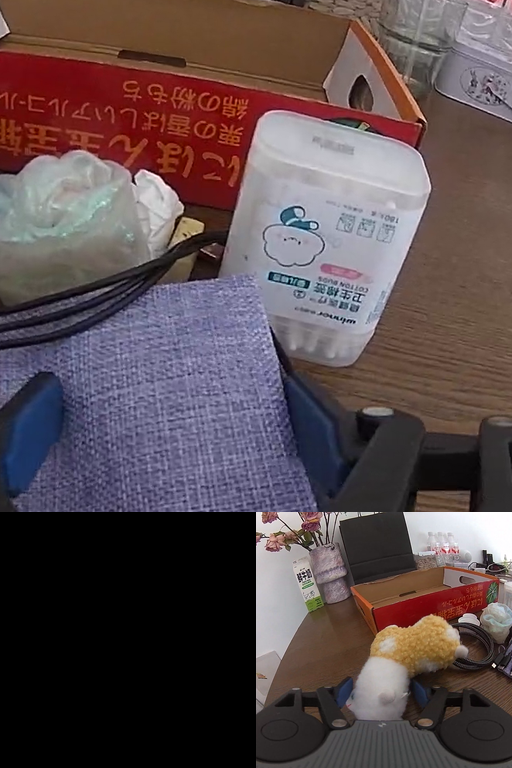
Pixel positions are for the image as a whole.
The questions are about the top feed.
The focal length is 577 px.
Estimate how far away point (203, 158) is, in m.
0.281
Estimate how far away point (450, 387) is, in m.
0.217
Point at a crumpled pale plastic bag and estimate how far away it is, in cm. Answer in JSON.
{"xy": [57, 224], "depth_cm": 18.9}
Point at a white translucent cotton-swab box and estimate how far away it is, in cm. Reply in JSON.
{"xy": [324, 232], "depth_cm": 18.8}
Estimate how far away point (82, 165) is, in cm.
20.3
